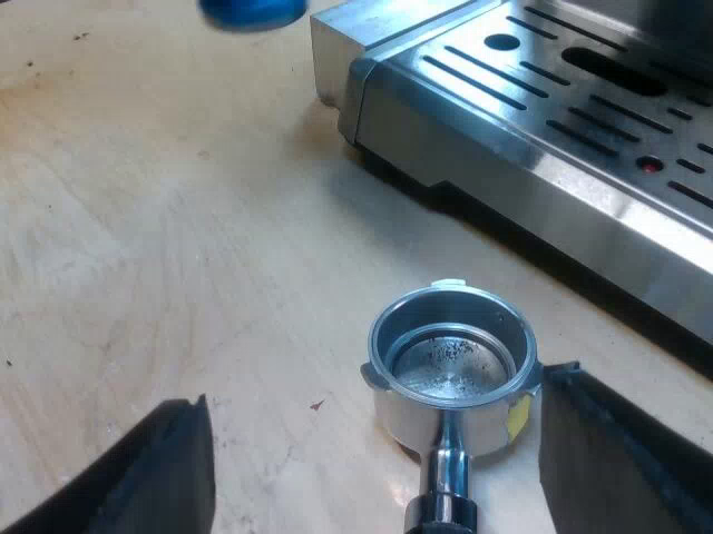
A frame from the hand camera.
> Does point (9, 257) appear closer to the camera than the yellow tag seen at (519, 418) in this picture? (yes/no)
no
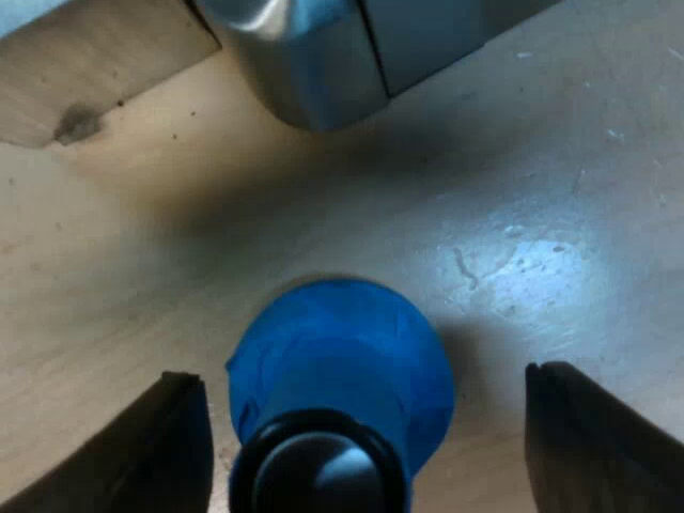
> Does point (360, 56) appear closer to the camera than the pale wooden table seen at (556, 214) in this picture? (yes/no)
yes
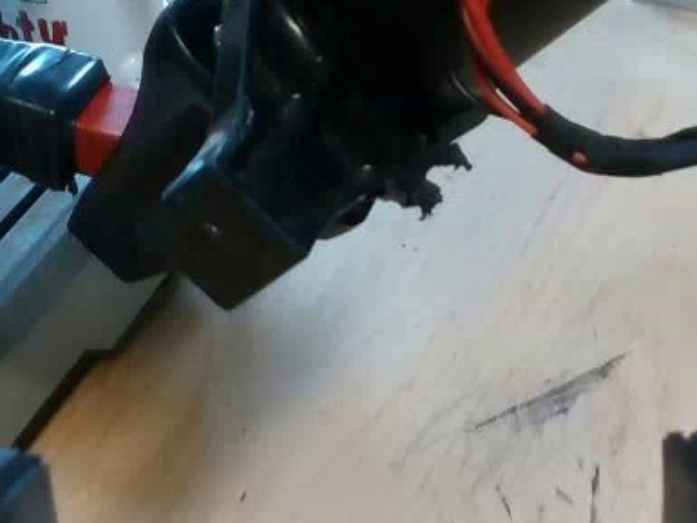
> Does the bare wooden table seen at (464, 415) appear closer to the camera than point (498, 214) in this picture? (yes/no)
yes
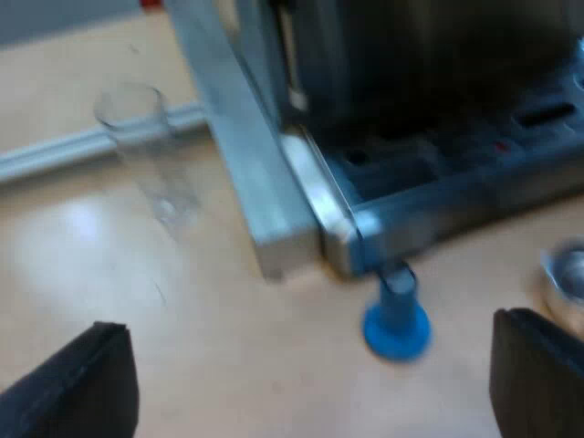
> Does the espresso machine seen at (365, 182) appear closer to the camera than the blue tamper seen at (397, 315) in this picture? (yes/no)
no
